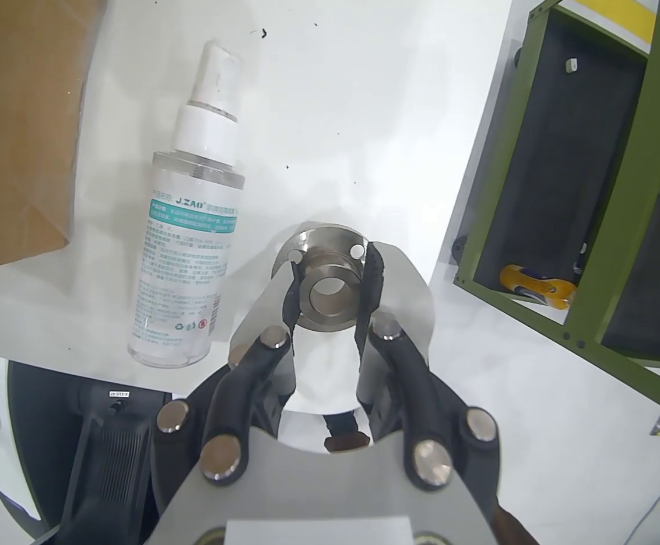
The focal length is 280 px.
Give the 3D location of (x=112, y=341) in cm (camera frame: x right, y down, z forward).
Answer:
(-13.4, 4.2, 16.9)

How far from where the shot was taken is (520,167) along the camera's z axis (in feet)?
2.098

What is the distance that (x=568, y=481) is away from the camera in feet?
3.530

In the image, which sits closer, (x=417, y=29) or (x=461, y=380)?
(x=417, y=29)

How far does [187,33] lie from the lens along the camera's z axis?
5.14 inches

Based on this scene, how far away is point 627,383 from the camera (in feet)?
1.009

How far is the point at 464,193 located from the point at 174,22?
81.5cm

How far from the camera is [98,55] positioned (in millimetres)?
129

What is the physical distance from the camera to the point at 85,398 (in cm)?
55.8

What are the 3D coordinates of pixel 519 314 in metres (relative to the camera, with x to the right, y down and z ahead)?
(0.347, 0.077, 0.502)

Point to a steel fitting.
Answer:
(315, 243)

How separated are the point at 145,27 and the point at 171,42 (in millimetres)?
14

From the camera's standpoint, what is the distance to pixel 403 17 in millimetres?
135

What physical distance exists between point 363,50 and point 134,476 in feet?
2.585

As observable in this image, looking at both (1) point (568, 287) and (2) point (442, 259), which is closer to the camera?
(1) point (568, 287)

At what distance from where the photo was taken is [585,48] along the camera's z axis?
0.581 meters

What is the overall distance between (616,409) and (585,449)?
20.3 cm

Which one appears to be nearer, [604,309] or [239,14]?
[239,14]
